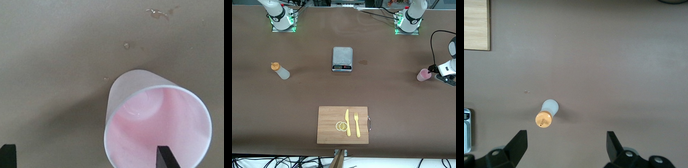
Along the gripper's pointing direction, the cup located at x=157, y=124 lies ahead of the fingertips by 6.6 centimeters.
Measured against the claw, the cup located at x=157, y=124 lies right.
